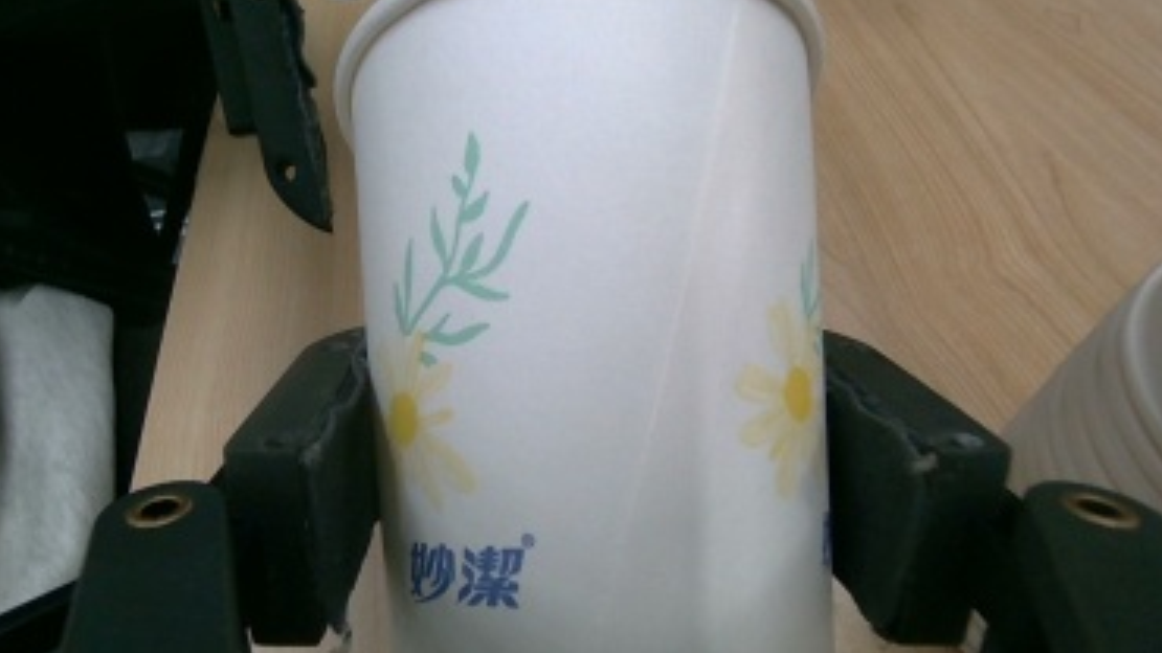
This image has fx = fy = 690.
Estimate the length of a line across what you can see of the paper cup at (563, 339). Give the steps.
True size ≈ 5.3 cm
Opposite edges: (371, 343), (817, 334)
Size in pixels = sqrt((817 - 371)^2 + (343 - 334)^2) = 446 px
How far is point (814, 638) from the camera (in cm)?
7.7
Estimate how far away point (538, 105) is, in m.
0.072
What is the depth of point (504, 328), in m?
0.072
